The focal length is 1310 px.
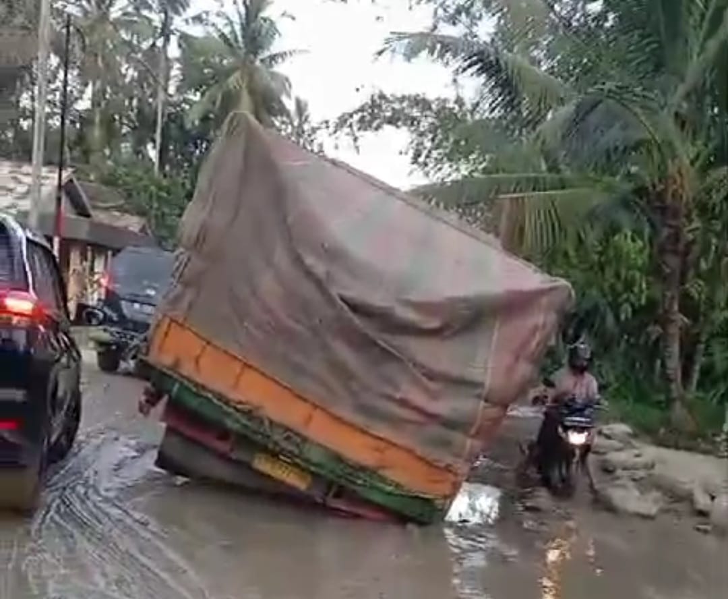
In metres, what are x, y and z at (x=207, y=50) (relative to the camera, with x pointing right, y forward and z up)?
(-5.29, 44.16, 8.41)

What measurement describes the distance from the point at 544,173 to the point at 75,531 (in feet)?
32.4

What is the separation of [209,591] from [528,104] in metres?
11.3

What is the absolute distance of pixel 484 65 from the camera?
666 inches

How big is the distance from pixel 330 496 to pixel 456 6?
1964 cm

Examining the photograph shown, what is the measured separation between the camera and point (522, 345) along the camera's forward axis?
9.23 m

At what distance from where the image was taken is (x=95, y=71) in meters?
40.9

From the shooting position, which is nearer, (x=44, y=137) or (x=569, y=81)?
(x=569, y=81)

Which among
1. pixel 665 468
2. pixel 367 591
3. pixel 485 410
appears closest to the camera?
pixel 367 591

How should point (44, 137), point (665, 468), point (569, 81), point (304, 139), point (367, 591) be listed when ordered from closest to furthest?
point (367, 591) < point (665, 468) < point (569, 81) < point (44, 137) < point (304, 139)

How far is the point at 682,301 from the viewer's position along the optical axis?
1844 cm

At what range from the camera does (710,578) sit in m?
9.02

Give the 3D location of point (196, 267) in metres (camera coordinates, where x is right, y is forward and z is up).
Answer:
(-1.22, 9.51, 0.23)

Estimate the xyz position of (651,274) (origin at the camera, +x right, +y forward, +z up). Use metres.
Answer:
(4.06, 18.48, 0.36)

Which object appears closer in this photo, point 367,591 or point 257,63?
point 367,591

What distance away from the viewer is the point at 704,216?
16.5 meters

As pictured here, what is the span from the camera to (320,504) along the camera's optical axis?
31.0 ft

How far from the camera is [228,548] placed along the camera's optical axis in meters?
8.02

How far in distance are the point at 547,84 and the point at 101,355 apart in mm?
7690

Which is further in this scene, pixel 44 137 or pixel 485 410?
pixel 44 137

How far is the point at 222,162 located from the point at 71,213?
25.2 m

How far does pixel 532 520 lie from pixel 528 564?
1.93 m

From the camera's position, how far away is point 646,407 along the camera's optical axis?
1955 centimetres
